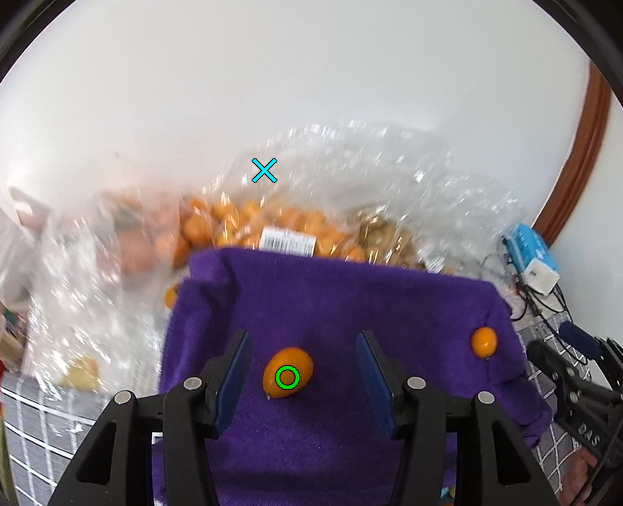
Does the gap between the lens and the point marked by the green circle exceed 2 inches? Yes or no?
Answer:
Yes.
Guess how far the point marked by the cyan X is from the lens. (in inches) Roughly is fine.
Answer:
10 inches.
